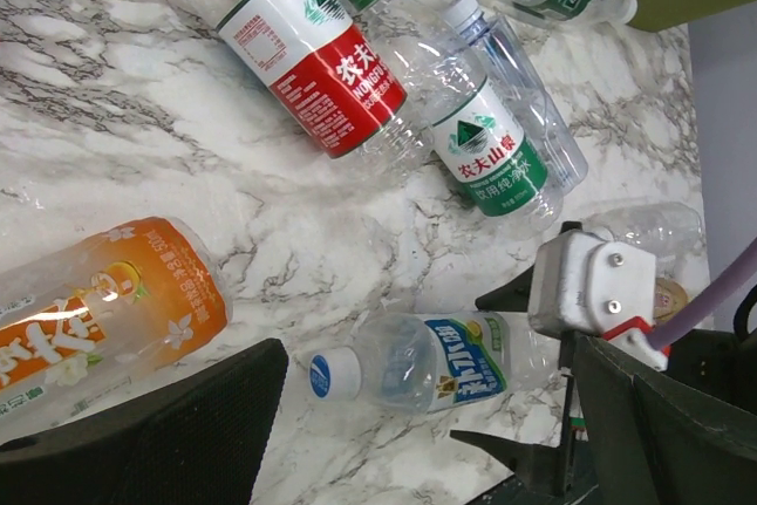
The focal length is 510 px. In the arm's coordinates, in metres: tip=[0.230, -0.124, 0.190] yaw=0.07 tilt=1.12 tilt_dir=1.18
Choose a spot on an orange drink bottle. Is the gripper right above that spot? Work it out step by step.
Orange drink bottle: at (81, 313)
Going straight down, the gripper lands at: (214, 331)
Offset right in the picture ≈ -0.069 m
Offset up in the picture ≈ 0.010 m
Picture right, in the arm's axes = (cos(yaw), sin(yaw)) = (cos(0.07), sin(0.07)) = (0.998, 0.070)
Picture up, in the arm's axes = (-sin(yaw), cos(yaw)) = (-0.070, 0.998)
Move = offset right * picture right + offset up * picture up = -0.069 * (0.998, 0.070) + 0.010 * (-0.070, 0.998) = (-0.070, 0.005) m
Goal = tip + move = (0.230, -0.124) + (-0.070, 0.005) = (0.160, -0.119) m
Length of the move = sqrt((-0.070)^2 + 0.005^2) = 0.070 m
Lined up (within 0.02 m)? 0.070 >= 0.02, so no
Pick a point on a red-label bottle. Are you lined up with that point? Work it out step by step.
Red-label bottle: at (315, 67)
Going straight down, the gripper lands at: (214, 331)
Offset right in the picture ≈ 0.029 m
Offset up in the picture ≈ 0.141 m
Picture right, in the arm's axes = (cos(yaw), sin(yaw)) = (cos(0.07), sin(0.07)) = (0.998, 0.070)
Picture up, in the arm's axes = (-sin(yaw), cos(yaw)) = (-0.070, 0.998)
Move = offset right * picture right + offset up * picture up = 0.029 * (0.998, 0.070) + 0.141 * (-0.070, 0.998) = (0.019, 0.143) m
Goal = tip + move = (0.230, -0.124) + (0.019, 0.143) = (0.249, 0.019) m
Length of the move = sqrt(0.019^2 + 0.143^2) = 0.144 m
Lined up (within 0.02 m)? 0.144 >= 0.02, so no
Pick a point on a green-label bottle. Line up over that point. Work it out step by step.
Green-label bottle: at (491, 149)
Going straight down, the gripper lands at: (214, 331)
Offset right in the picture ≈ 0.167 m
Offset up in the picture ≈ 0.128 m
Picture right, in the arm's axes = (cos(yaw), sin(yaw)) = (cos(0.07), sin(0.07)) = (0.998, 0.070)
Picture up, in the arm's axes = (-sin(yaw), cos(yaw)) = (-0.070, 0.998)
Move = offset right * picture right + offset up * picture up = 0.167 * (0.998, 0.070) + 0.128 * (-0.070, 0.998) = (0.158, 0.139) m
Goal = tip + move = (0.230, -0.124) + (0.158, 0.139) = (0.388, 0.015) m
Length of the move = sqrt(0.158^2 + 0.139^2) = 0.210 m
Lined up before moving (within 0.02 m)? 0.210 >= 0.02, so no
